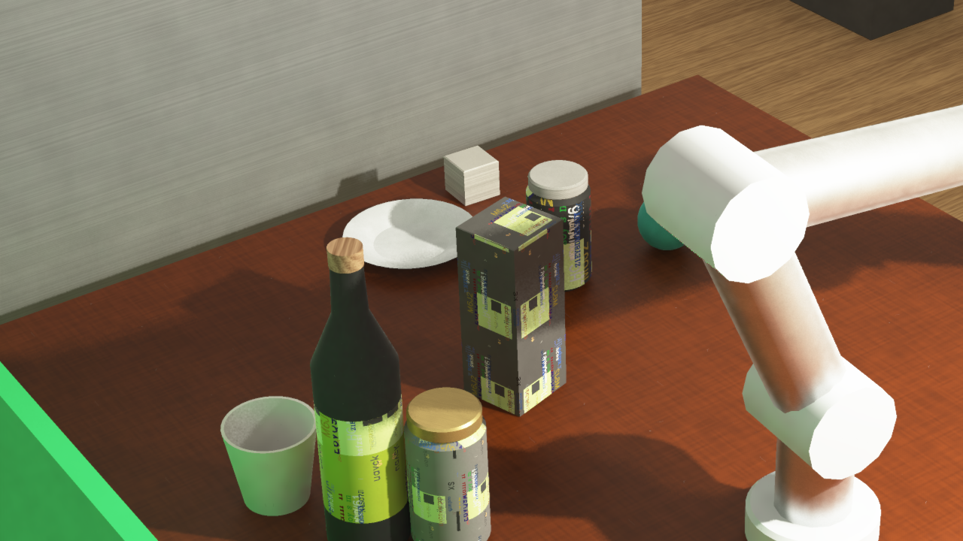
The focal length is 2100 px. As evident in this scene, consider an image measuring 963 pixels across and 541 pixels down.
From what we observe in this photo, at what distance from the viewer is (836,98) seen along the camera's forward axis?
421.6cm

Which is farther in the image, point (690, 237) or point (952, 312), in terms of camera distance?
point (952, 312)

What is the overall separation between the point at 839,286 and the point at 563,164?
318mm

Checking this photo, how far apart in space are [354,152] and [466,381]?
1.853 ft

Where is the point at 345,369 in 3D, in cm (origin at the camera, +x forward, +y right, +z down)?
(175.8, -11.4, 8.3)

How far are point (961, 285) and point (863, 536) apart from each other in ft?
1.572

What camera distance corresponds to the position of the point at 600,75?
107.25 inches

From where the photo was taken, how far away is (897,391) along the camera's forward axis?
2.043 metres

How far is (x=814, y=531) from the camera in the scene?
5.944 ft

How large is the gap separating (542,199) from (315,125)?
43.5 centimetres

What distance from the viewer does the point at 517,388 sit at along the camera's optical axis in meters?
2.014

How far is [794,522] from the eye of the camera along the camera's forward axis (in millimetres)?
1821

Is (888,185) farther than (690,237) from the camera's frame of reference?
Yes

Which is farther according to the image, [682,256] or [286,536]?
[682,256]

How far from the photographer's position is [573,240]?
218.1 centimetres

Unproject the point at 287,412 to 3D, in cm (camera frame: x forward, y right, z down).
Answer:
(193.5, -17.9, 13.1)

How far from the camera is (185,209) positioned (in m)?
2.440
